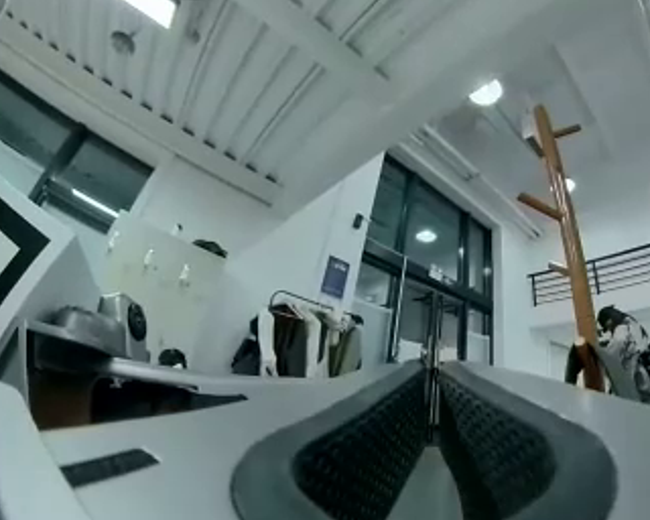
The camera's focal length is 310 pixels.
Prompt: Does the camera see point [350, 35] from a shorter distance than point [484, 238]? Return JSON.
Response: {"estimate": true}

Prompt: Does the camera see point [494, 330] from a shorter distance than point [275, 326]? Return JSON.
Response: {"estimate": false}

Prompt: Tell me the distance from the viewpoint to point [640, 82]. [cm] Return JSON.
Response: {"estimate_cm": 209}

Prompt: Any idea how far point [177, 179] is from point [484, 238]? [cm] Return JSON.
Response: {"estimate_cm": 518}

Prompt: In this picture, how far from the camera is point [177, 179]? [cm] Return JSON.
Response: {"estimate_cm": 296}

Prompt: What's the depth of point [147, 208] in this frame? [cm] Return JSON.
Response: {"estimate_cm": 279}

